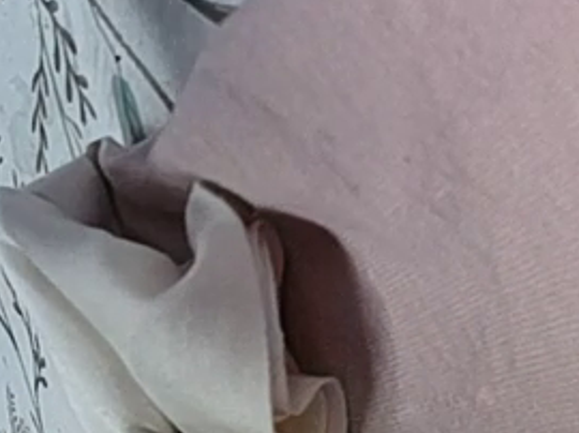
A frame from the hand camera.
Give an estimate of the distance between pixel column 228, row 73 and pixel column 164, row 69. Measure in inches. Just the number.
0.8
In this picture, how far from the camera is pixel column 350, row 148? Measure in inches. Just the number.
2.6
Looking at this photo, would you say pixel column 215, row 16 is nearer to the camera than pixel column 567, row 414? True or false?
False
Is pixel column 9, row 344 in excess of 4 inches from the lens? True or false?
True
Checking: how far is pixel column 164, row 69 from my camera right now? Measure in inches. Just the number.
4.0
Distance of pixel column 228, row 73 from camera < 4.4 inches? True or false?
True
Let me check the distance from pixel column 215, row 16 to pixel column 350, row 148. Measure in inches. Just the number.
1.3
